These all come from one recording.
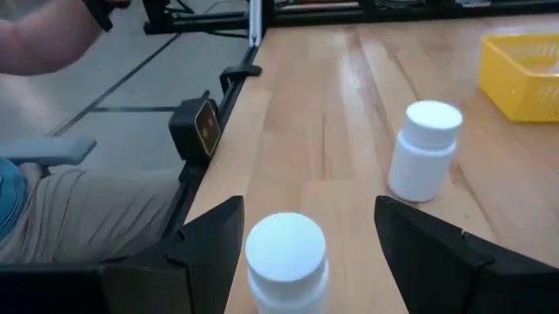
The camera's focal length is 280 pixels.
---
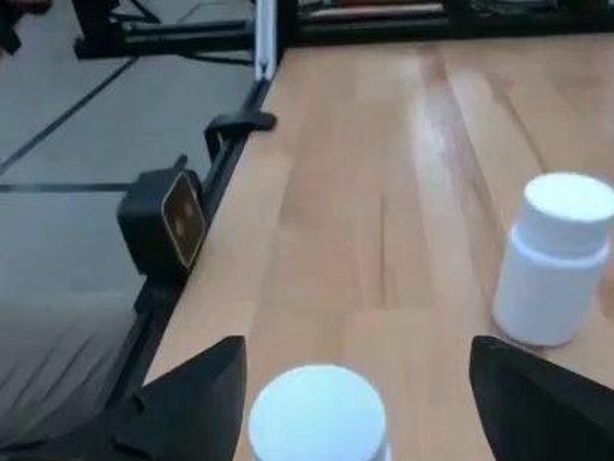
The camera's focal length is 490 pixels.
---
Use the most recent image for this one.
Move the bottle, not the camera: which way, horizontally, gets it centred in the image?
Left.

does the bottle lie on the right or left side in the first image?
Right.

